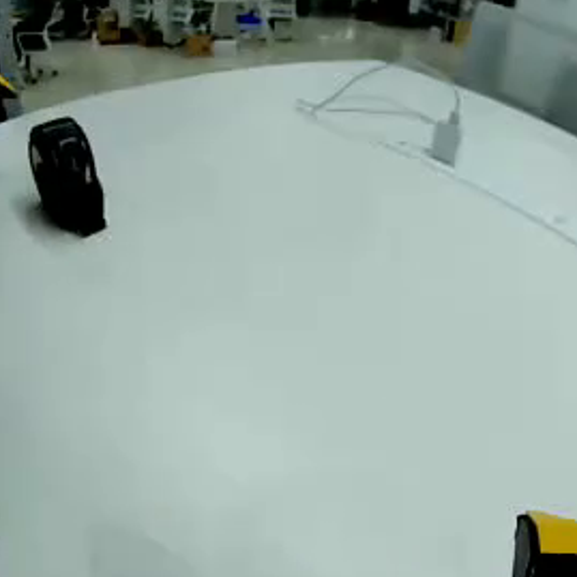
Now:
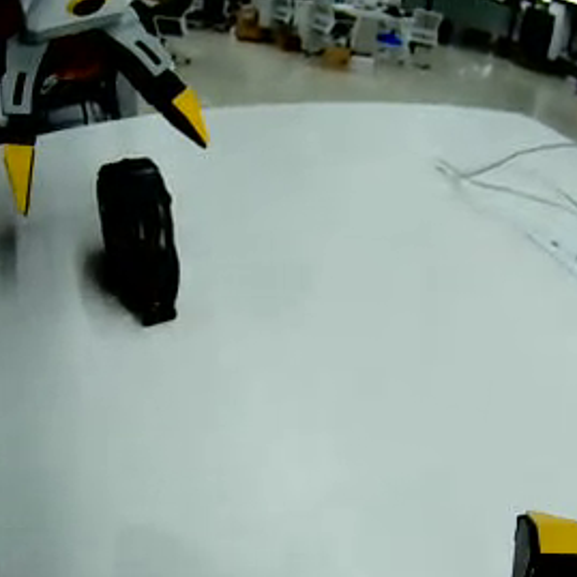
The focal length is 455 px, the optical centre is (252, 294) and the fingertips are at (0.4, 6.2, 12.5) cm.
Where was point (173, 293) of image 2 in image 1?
[101, 211]
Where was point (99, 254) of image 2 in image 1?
[35, 201]
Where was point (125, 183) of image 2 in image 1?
[53, 135]
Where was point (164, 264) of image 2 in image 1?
[91, 192]
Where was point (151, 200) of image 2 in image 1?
[76, 142]
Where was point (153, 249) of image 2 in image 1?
[81, 183]
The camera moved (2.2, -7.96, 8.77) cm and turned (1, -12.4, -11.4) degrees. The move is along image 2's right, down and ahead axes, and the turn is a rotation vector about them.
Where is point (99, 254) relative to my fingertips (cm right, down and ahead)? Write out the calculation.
Same point in image 1: (35, 201)
Lens distortion: too large to triangulate
Depth by eye ≈ 33.7 cm
Right of the camera ≈ -11.8 cm
Down from the camera ≈ -3.1 cm
From the fingertips = (right, down, depth) - fingertips = (-11.8, -3.1, 33.7) - (0.4, 6.2, 12.5) = (-12.2, -9.3, 21.2) cm
Would the fingertips close on that exact spot? no
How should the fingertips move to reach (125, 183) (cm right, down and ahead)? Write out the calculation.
Same point in image 1: (53, 135)
Lens distortion: too large to triangulate
Depth by eye ≈ 28.2 cm
Right of the camera ≈ -8.3 cm
Down from the camera ≈ -7.3 cm
From the fingertips = (right, down, depth) - fingertips = (-8.3, -7.3, 28.2) - (0.4, 6.2, 12.5) = (-8.7, -13.5, 15.7) cm
Would the fingertips close on that exact spot? no
